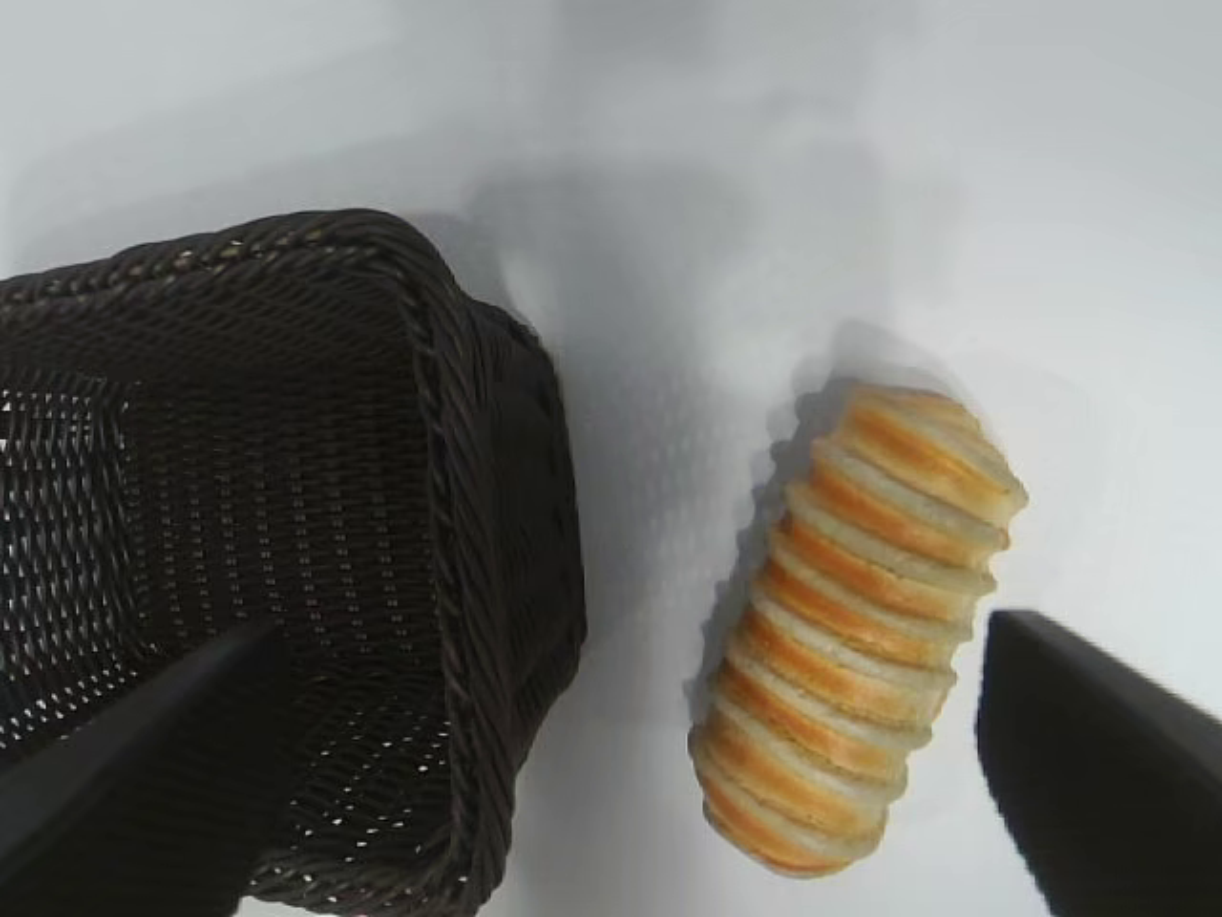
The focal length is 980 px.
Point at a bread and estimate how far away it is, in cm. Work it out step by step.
Location: (860, 633)
Opposite edges: (756, 860), (946, 399)
Span in pixels = sqrt((946 - 756)^2 + (860 - 399)^2) = 499 px
Real span: about 13.8 cm
Depth = focal length * real span / span in pixels = 980 * 13.8 / 499 = 27.1 cm
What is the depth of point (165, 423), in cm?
39.4
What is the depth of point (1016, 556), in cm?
28.2
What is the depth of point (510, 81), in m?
0.350
